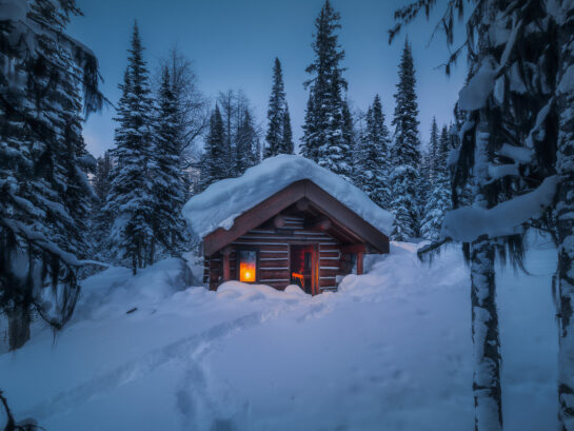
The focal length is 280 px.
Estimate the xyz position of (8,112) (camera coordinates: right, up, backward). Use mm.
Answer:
(-2294, 831, -2361)

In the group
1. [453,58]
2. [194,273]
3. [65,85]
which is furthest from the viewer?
[194,273]

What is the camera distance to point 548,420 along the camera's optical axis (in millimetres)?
3405

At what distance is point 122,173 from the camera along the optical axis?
47.2 ft

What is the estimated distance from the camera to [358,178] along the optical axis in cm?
2486

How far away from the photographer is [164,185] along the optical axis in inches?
597

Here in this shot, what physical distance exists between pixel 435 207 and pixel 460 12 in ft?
80.4

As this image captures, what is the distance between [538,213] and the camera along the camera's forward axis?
1.87 m

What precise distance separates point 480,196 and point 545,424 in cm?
309

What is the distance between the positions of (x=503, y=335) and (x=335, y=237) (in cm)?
647

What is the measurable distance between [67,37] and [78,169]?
33.3ft

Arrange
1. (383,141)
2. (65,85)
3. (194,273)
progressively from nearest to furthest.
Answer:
(65,85) → (194,273) → (383,141)

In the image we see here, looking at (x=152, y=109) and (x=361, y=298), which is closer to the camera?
(x=361, y=298)

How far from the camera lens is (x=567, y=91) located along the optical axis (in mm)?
1795

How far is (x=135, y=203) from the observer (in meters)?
14.1

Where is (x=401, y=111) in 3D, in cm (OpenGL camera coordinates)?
(964, 858, -2423)

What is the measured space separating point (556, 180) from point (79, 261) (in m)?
3.49

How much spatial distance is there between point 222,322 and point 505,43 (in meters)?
6.58

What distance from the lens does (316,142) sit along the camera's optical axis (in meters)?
22.1

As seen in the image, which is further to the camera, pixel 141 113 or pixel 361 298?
pixel 141 113

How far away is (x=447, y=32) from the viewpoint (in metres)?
3.74

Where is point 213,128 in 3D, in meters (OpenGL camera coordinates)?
(-6.39, 7.34, -24.67)

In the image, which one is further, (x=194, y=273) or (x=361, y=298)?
(x=194, y=273)
